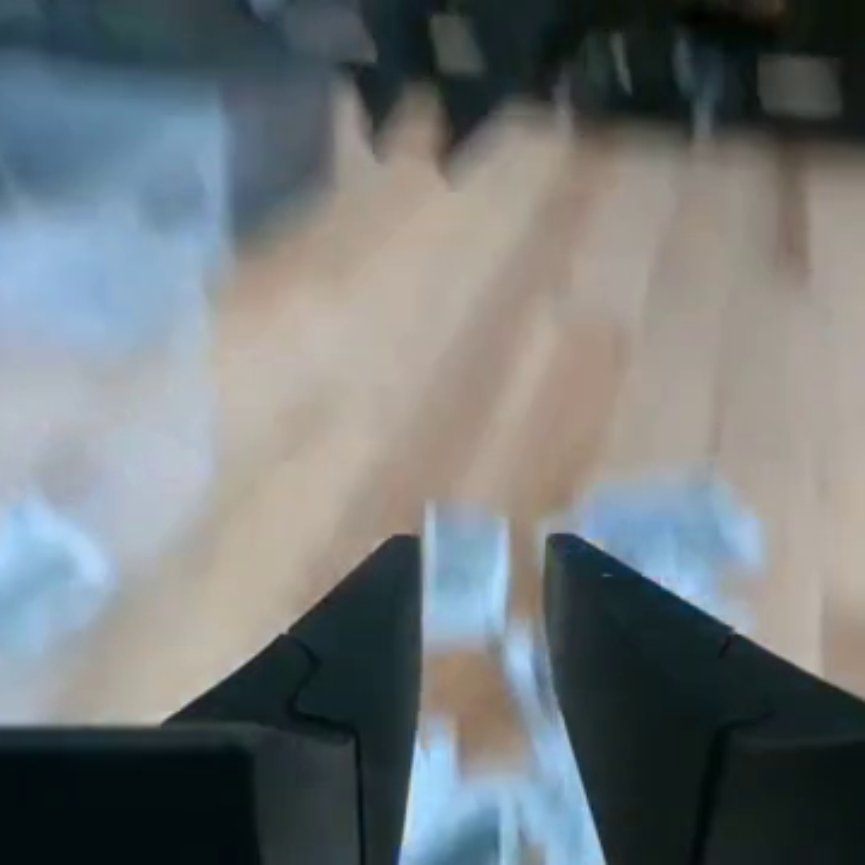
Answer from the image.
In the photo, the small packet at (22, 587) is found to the left of the gripper.
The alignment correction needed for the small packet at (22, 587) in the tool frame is 138 mm left and 76 mm down.
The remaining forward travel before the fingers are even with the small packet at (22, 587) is 123 mm.
